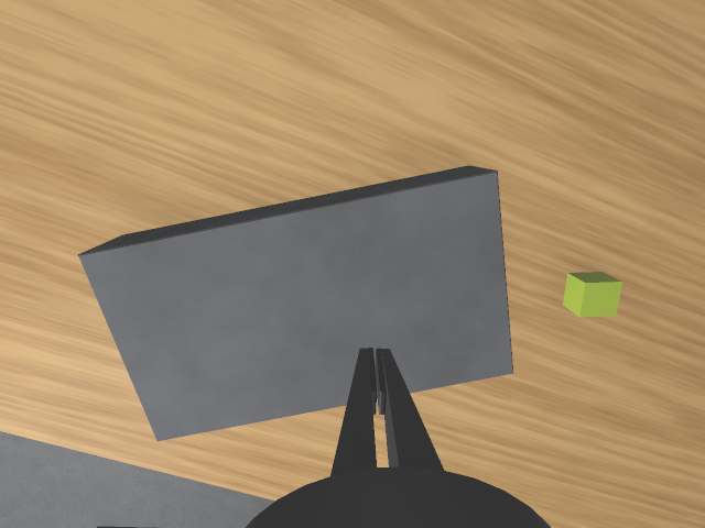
Question: what is distance between the box at (308, 299) and the block at (592, 294)
Use cm.
Answer: ~19.6 cm.

Question: please estimate depth for the surface at (356, 19)
Use cm.
Answer: ~23.7 cm.

Question: Need the farther of the surface at (520, 136) and the surface at (218, 464) from the camera.
Answer: The surface at (218, 464).

Question: The block at (592, 294) or the box at (308, 299): which one is farther away from the camera?
Answer: The block.

